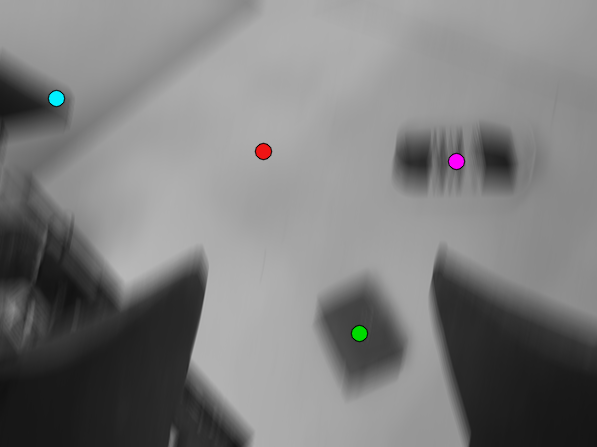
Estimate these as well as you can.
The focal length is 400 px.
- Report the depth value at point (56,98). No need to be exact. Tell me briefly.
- The depth is 38 centimeters.
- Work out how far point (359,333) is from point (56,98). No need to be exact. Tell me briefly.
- 40 centimeters or so.
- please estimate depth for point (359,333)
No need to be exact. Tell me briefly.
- That's 48 centimeters.
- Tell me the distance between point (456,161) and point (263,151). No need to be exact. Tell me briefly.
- Close to 32 centimeters.
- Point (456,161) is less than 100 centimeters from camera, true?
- yes
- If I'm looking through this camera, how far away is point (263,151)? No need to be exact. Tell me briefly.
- Maybe 70 centimeters.
